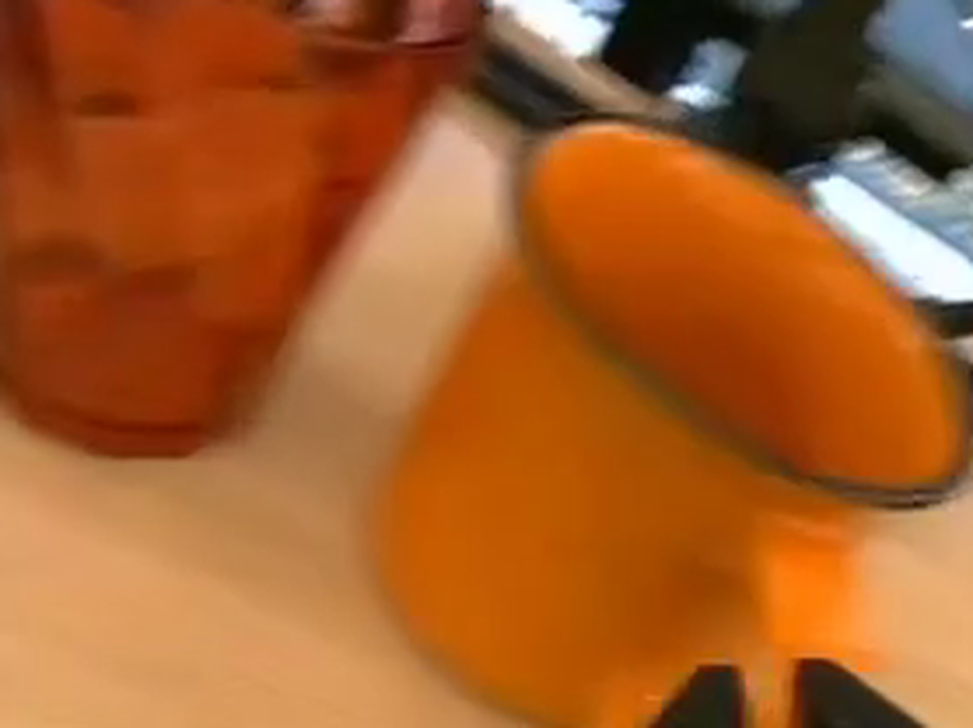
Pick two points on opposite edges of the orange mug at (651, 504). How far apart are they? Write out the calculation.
True span ~ 13.2 cm
Edges: (544, 722), (799, 203)
Apparent span = sqrt((799 - 544)**2 + (722 - 203)**2) = 578 px
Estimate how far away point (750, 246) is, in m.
0.266
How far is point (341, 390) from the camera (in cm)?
28.4
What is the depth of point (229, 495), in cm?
24.5
